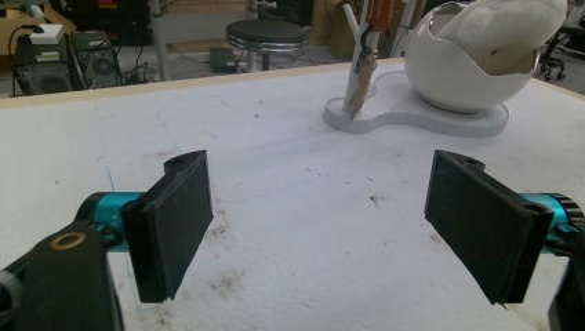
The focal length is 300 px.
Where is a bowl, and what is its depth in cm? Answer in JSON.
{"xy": [475, 68], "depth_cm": 29.4}
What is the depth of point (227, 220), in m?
0.199
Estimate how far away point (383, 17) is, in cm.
26.1
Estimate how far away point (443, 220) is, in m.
0.096
